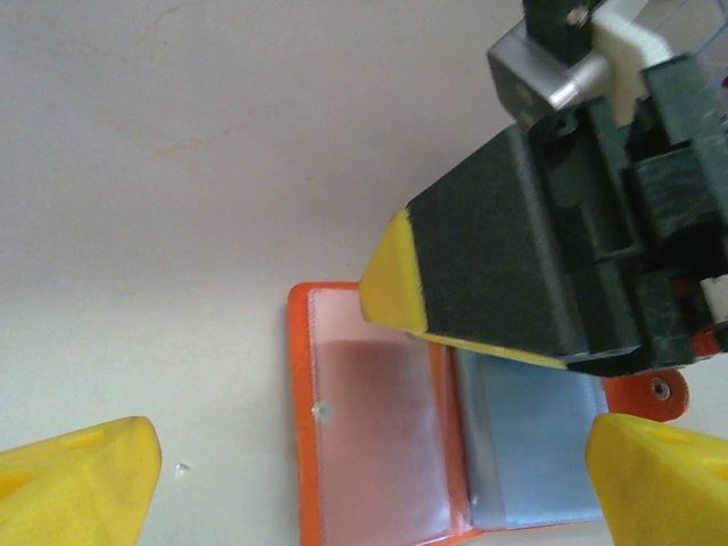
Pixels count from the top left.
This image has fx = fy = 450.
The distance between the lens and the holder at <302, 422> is 6.6 in.
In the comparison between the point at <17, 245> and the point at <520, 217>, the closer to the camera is the point at <520, 217>.
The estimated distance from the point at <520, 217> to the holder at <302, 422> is 4.3 in.
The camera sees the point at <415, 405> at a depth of 7.1 in.
